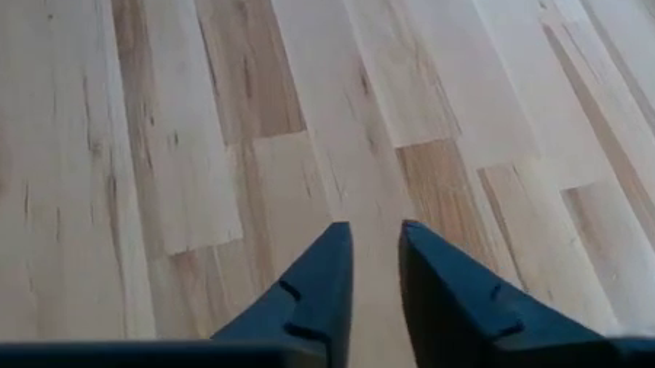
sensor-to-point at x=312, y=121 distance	252 mm
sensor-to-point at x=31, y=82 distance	230 mm
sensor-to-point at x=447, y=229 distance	245 mm
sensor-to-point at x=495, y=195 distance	258 mm
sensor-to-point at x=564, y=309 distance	242 mm
